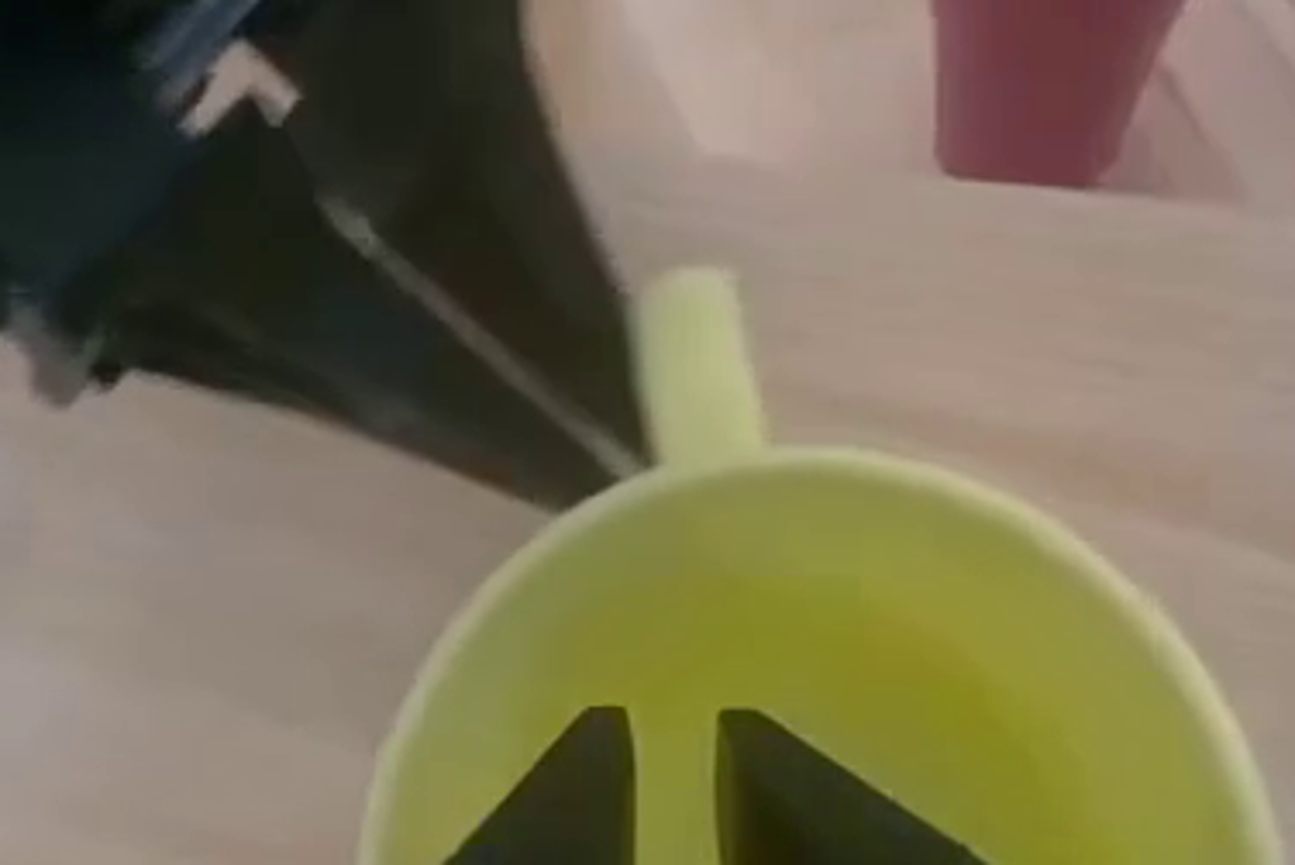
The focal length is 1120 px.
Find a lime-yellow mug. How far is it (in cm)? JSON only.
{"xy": [831, 587], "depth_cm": 12.5}
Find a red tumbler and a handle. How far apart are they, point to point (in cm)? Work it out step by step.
Red tumbler: at (1052, 29), depth ≈ 29.0 cm
Handle: at (693, 377), depth ≈ 13.5 cm
Gap in the image plane ≈ 16.2 cm
Depth gap = 29.0 - 13.5 = 15.5 cm
Distance = √(gap in the image plane² + depth gap²) = √(16.2² + 15.5²) = 22.4 cm
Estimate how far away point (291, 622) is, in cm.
22.8
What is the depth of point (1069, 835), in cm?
12.1
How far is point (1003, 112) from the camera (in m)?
0.329
